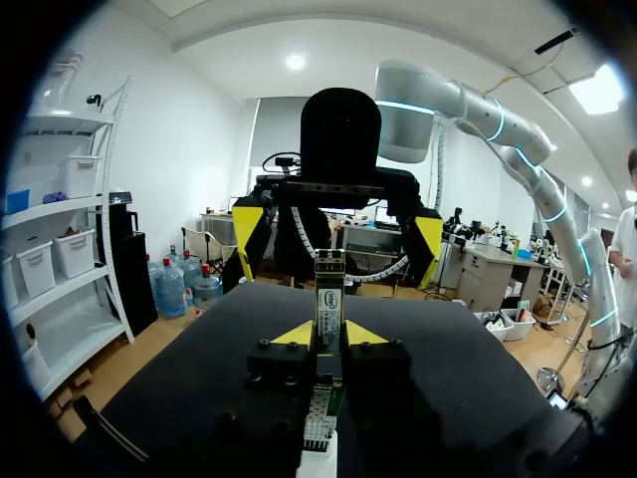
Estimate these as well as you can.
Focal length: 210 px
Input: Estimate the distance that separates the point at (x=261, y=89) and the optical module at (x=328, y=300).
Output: approx. 3.23 m
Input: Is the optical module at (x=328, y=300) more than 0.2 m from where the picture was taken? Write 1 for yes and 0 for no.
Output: 0
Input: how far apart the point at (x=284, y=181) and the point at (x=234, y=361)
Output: approx. 0.29 m
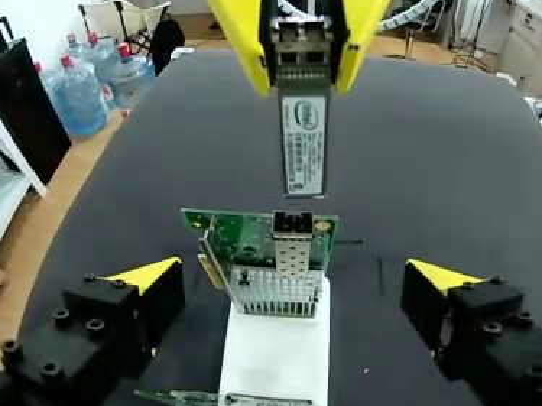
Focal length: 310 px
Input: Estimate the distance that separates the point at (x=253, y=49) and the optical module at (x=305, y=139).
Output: approx. 0.04 m
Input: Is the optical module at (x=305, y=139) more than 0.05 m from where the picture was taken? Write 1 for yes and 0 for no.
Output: 1
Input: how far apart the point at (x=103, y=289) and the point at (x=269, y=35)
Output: approx. 0.09 m
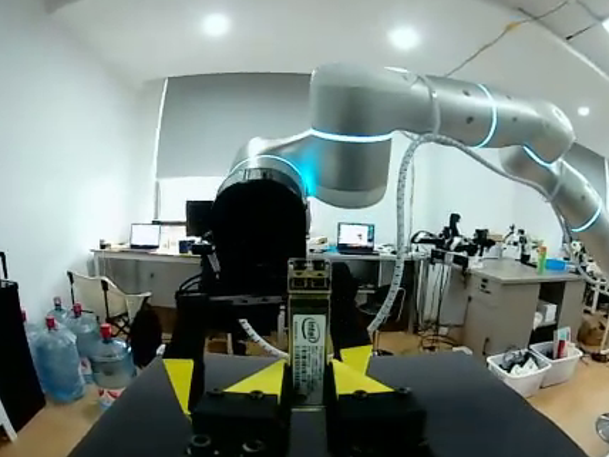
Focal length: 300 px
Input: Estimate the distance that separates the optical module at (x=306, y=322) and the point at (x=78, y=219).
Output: approx. 2.69 m
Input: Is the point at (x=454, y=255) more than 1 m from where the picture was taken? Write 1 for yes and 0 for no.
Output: 1
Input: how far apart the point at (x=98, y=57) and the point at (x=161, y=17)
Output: approx. 0.79 m
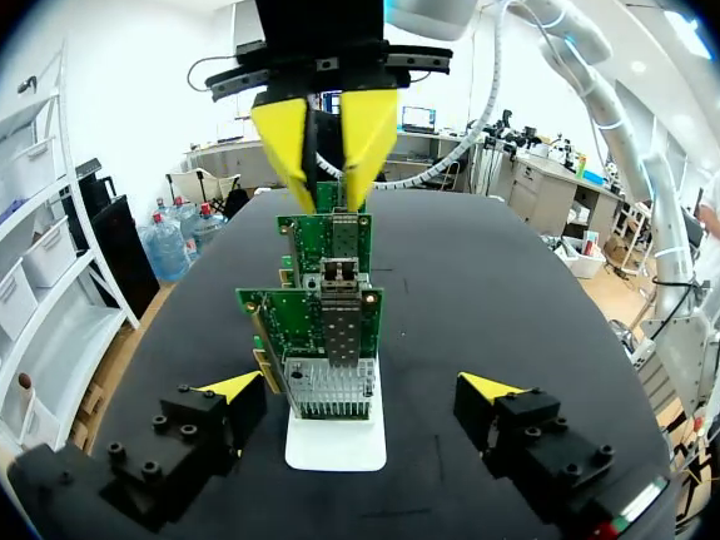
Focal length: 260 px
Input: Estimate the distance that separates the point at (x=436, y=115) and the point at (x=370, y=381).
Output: approx. 3.02 m
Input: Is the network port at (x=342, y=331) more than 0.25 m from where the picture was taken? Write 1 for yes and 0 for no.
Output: 0
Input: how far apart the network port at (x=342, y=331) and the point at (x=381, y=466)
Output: approx. 0.14 m
